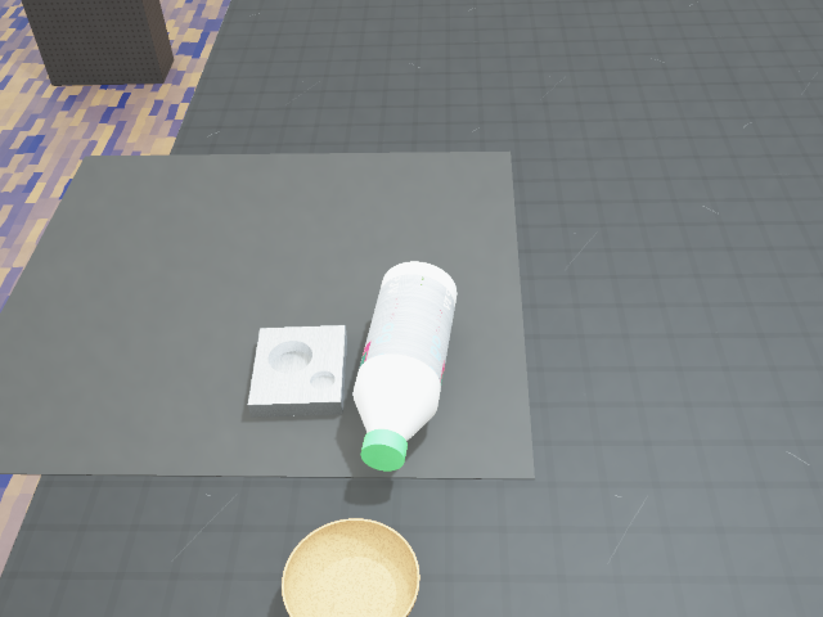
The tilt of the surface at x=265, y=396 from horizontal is 1 degree.
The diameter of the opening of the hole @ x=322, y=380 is 19 mm.
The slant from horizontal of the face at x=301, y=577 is 47 degrees.
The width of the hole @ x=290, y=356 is 35 mm.
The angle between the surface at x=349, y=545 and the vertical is 47 degrees.
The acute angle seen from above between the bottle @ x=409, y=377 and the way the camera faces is 11 degrees.
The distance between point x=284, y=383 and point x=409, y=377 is 111 mm.
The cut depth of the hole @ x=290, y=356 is 12 mm.
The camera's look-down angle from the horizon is 44 degrees.
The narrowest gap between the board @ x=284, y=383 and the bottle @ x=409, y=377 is 15 mm.
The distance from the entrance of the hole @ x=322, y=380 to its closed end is 6 mm.
